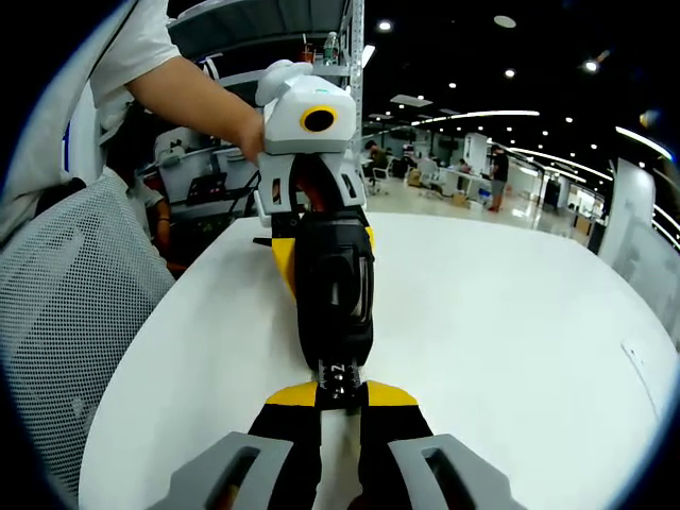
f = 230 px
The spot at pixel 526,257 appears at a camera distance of 13.8 in.
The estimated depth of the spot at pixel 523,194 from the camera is 148.9 in.
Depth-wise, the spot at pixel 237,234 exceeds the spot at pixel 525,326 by 7.9 in.
